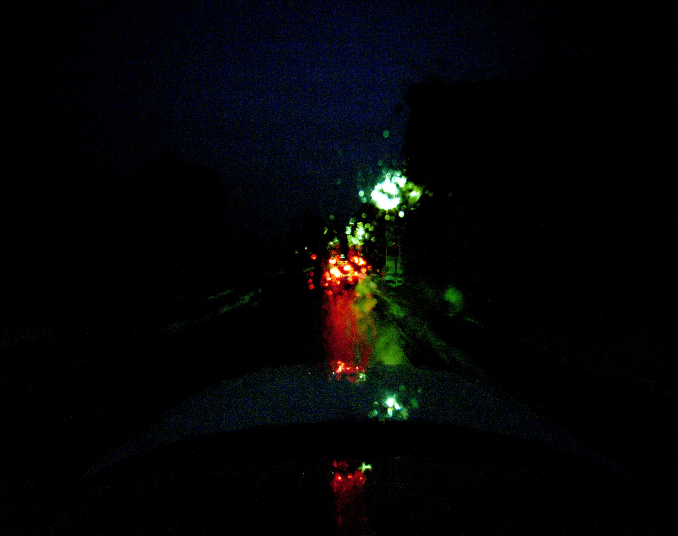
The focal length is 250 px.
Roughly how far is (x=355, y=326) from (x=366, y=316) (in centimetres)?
119

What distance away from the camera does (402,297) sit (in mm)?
11075

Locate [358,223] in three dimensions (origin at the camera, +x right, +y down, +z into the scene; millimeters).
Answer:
(3296, -9287, 56122)

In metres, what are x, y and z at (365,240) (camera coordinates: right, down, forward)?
(4.59, -5.42, 53.61)

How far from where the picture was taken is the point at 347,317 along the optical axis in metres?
7.83

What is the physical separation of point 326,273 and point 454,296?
1100 cm

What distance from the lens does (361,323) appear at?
22.7ft

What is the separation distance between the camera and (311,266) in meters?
51.6

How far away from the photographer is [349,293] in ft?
46.1

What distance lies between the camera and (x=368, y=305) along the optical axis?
997 cm

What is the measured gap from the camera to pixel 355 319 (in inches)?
298

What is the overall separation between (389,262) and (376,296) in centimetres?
1465

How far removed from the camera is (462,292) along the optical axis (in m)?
7.35

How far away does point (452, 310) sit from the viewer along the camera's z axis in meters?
7.38

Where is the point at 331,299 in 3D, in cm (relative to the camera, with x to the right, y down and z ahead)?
(-58, 151, 1195)

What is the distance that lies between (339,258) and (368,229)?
871cm
